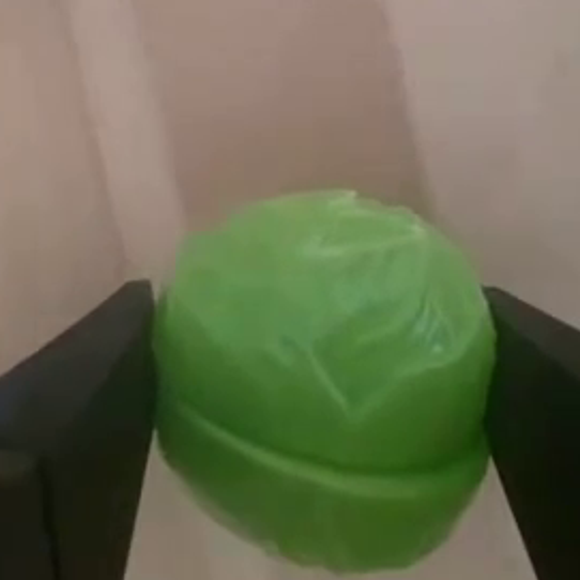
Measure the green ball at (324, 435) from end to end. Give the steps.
Physical size: about 4.9 cm
Endpoints: (324, 191), (324, 568)
Apparent size = 568 - 191 = 377 px
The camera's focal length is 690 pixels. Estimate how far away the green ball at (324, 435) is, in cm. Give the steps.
Distance = focal length * physical size / apparent size = 690 * 4.9 / 377 = 9.0 cm
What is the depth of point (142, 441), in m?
0.096
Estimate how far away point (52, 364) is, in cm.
7.8
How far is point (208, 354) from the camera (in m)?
0.086
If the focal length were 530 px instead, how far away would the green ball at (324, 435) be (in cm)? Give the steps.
Distance = focal length * physical size / apparent size = 530 * 4.9 / 377 = 6.9 cm
